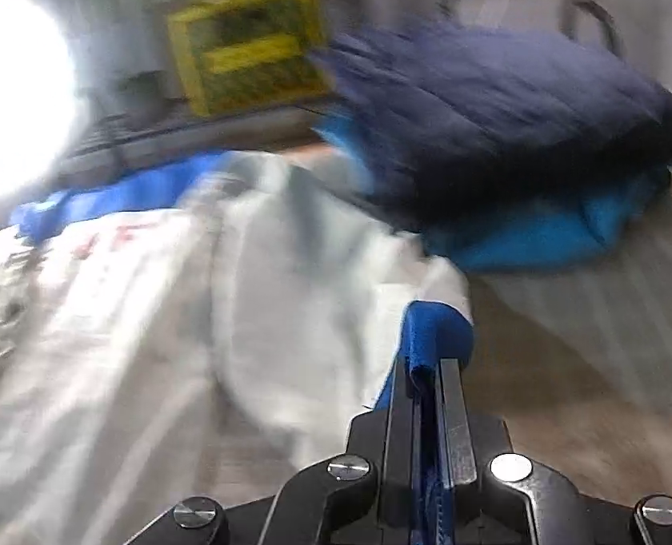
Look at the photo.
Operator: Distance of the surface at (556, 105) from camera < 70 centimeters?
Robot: yes
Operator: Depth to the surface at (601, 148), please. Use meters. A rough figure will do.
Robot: about 0.31 meters
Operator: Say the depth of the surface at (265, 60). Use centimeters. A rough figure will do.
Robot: about 102 centimeters
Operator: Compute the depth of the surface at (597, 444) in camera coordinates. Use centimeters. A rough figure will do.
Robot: about 24 centimeters
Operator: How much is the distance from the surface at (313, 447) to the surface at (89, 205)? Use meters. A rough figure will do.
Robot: about 0.53 meters
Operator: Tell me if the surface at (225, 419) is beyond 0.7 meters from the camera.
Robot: no
